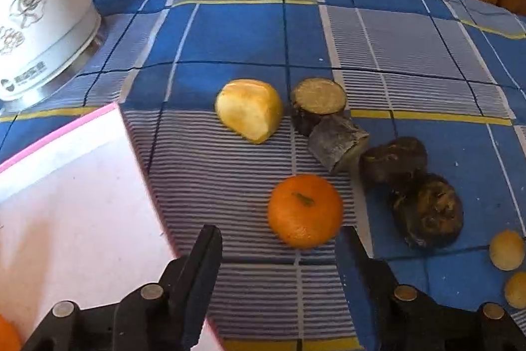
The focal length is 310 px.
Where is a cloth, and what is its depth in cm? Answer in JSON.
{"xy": [453, 53], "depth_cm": 27.3}
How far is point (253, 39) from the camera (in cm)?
26.7
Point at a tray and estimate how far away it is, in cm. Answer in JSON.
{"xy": [45, 164], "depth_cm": 17.6}
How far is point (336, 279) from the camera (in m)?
0.16
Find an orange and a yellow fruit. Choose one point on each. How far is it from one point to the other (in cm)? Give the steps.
Orange: pixel (305, 210), depth ~ 14.6 cm
Yellow fruit: pixel (249, 116), depth ~ 19.4 cm
Difference in the image plane ~ 6.0 cm
Depth difference = 19.4 - 14.6 = 4.8 cm
Total distance = sqrt(difference in the image plane**2 + depth difference**2) = sqrt(6.0**2 + 4.8**2) = 7.7 cm
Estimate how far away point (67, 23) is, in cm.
21.4
